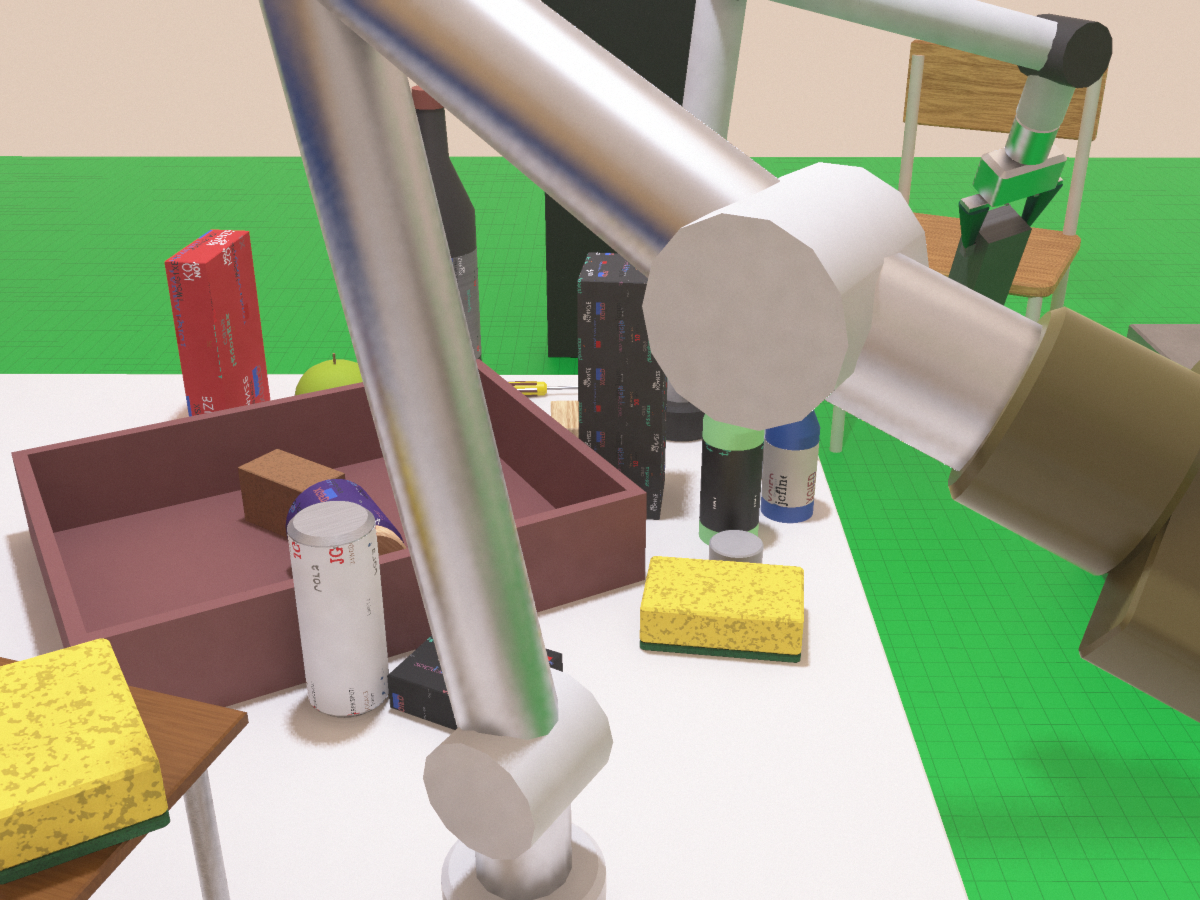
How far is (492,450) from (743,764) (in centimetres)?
31.5

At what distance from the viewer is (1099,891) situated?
167.3 cm

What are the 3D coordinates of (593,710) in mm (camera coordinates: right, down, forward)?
(-3, 128, 616)

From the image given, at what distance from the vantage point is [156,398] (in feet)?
4.140

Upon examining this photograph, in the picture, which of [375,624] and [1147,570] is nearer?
[1147,570]

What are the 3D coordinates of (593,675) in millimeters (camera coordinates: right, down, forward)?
(-4, 152, 847)

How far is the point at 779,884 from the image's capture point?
0.678 meters

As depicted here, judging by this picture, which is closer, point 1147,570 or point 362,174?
point 1147,570

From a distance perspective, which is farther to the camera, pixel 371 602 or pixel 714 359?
pixel 371 602

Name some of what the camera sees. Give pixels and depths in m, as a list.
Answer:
- can [339, 607]: 0.765 m
- bottle [790, 470]: 1.012 m

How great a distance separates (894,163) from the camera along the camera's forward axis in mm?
5359

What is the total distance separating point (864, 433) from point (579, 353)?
6.793 ft

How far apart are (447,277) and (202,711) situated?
231mm

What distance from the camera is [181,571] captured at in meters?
0.961

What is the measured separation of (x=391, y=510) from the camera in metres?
1.047

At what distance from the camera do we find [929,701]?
2.039 m

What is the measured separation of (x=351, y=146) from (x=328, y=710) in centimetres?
42.5

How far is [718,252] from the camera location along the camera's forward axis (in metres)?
0.353
